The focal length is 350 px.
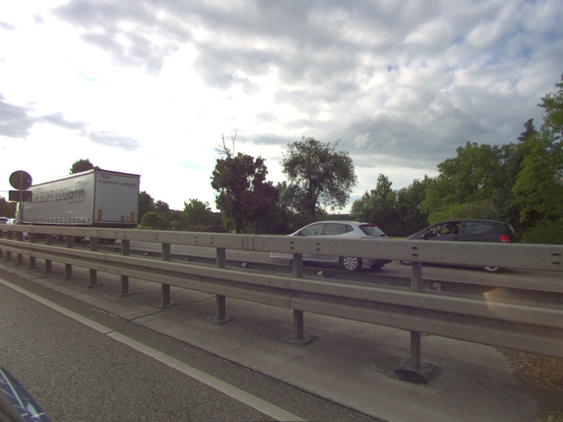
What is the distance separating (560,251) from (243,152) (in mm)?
25428

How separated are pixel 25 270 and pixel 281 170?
16353 millimetres

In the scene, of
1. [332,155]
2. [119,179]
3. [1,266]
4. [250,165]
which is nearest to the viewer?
[1,266]

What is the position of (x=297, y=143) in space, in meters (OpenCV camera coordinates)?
(1.09, -4.37, 23.38)

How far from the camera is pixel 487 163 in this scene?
143 feet

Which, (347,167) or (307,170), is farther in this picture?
(307,170)

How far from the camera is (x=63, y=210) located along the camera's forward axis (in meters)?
22.1

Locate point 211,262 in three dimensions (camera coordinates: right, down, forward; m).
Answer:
(-2.25, 1.61, 11.35)

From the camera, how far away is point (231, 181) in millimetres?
25059

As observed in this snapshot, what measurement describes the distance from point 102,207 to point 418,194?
7101cm

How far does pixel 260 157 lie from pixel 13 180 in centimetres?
1814

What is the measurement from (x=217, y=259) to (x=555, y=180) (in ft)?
46.2

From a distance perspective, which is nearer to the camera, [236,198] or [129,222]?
[129,222]

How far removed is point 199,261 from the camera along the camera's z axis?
1176cm

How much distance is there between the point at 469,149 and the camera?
160 ft

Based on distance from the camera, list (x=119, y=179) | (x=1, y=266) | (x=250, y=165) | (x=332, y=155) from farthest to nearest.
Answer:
(x=250, y=165)
(x=332, y=155)
(x=119, y=179)
(x=1, y=266)

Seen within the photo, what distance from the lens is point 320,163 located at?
21.8m

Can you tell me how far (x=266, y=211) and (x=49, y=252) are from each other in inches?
750

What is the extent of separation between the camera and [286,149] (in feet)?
73.8

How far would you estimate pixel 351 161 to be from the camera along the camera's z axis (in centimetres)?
2181

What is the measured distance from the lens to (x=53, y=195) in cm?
2344

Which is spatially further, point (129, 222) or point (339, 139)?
point (339, 139)

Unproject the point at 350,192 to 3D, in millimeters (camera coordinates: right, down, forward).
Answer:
(4491, -1192, 22602)
